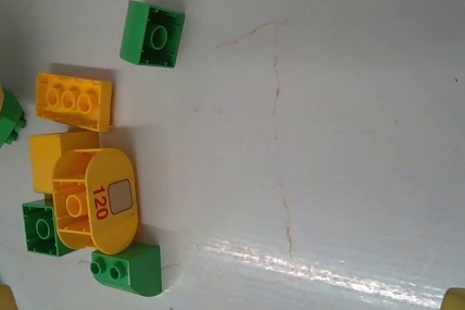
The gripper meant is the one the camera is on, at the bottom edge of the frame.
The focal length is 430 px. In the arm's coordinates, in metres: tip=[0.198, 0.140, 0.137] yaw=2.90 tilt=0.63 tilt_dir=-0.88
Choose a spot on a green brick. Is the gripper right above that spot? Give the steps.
Green brick: at (152, 32)
Going straight down, the gripper lands at: (361, 201)
Error right in the image ≈ -0.107 m
Error up in the image ≈ 0.084 m
Image right, in the arm's axes = (cos(yaw), sin(yaw)) = (cos(2.90), sin(2.90)) = (-0.971, 0.239)
Image up, in the arm's axes = (-sin(yaw), cos(yaw)) = (-0.239, -0.971)
Move = error right * image right + error up * image up = -0.107 * (-0.971, 0.239) + 0.084 * (-0.239, -0.971) = (0.084, -0.107) m
Target = tip + move = (0.198, 0.140) + (0.084, -0.107) = (0.282, 0.033) m
Length of the move = sqrt(0.084^2 + (-0.107)^2) = 0.136 m
Lined up (within 0.02 m)? 0.136 >= 0.02, so no
